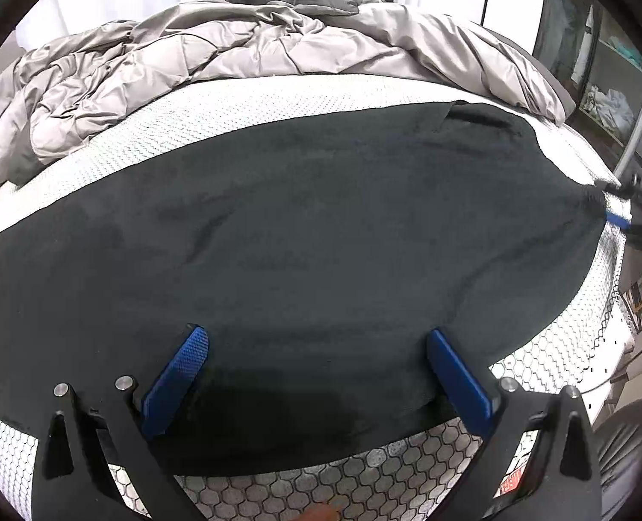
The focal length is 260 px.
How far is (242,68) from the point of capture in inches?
20.12

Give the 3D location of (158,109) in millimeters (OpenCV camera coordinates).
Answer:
(-366, -338, 438)

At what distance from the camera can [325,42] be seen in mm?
520

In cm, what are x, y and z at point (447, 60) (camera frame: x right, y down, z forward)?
(35.4, -54.8, 50.7)

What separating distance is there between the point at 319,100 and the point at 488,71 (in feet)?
1.78

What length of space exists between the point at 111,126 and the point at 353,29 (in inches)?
26.92

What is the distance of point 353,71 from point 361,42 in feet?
0.34

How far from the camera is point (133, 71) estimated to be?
1.338 ft

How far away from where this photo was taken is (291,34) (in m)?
0.51

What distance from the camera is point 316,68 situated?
1.765 ft

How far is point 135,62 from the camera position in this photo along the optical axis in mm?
413

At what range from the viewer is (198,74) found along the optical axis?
48.9cm

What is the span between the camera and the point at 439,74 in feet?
1.79

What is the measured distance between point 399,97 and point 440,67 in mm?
225

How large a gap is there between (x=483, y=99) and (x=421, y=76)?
0.661ft

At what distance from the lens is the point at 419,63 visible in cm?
54.3

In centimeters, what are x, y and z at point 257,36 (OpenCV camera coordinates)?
(-17.0, -60.9, 50.8)

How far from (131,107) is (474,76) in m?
0.89
